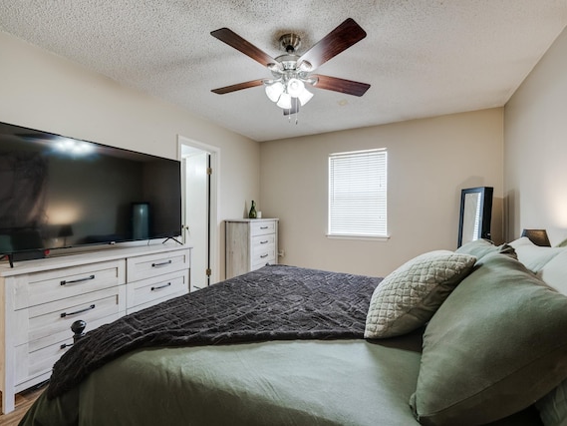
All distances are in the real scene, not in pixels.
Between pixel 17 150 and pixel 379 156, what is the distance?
3.79 metres

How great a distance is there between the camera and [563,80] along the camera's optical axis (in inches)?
70.1

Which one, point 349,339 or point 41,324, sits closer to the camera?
point 349,339

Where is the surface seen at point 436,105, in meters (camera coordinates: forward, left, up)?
(3.10, -1.81, 1.27)

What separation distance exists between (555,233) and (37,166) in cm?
377

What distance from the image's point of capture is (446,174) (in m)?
3.40

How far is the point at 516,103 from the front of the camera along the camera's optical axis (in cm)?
269

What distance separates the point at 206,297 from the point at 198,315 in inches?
11.8

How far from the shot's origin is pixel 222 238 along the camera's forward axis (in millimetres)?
3982

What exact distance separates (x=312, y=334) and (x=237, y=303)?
55 centimetres

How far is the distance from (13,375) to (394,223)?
389cm

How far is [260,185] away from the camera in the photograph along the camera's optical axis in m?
4.78

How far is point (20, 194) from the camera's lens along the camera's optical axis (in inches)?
72.5

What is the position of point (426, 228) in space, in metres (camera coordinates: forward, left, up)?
(3.51, -1.92, -0.21)

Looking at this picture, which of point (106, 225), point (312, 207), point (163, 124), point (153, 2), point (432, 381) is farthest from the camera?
point (312, 207)

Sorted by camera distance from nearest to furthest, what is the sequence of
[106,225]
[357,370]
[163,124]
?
[357,370] → [106,225] → [163,124]

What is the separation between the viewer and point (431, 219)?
348cm

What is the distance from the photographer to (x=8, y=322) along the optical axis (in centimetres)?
162

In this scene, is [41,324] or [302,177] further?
[302,177]

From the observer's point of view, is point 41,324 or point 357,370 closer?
point 357,370

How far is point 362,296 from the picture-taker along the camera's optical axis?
163 cm

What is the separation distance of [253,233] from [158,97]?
206 centimetres

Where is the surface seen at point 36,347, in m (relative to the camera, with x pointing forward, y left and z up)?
(1.76, 1.60, -0.87)
